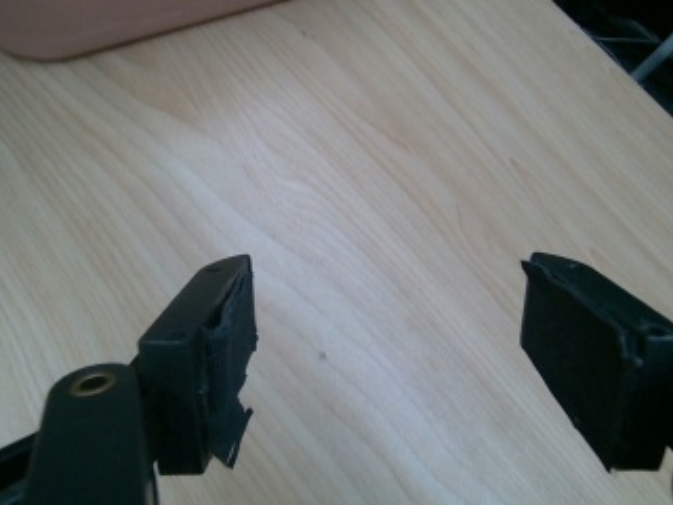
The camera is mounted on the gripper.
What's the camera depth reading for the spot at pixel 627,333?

About 66 millimeters.

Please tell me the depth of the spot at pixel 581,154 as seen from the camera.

About 320 millimeters.

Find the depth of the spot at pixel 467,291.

About 244 millimeters.

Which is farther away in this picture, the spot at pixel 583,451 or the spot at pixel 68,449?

The spot at pixel 583,451.

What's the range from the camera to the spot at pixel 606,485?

About 215 millimeters.

